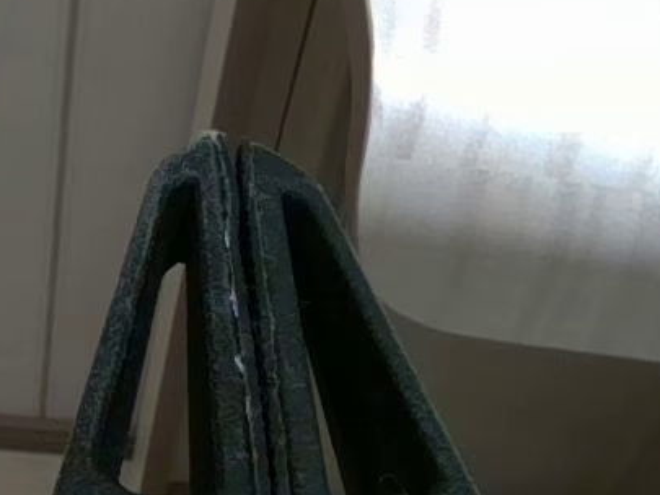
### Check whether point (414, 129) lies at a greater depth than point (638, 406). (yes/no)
no

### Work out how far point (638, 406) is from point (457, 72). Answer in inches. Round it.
approx. 31 inches

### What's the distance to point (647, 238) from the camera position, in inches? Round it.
approx. 11 inches

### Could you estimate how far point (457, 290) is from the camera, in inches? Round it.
approx. 12 inches

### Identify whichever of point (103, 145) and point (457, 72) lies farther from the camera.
point (103, 145)

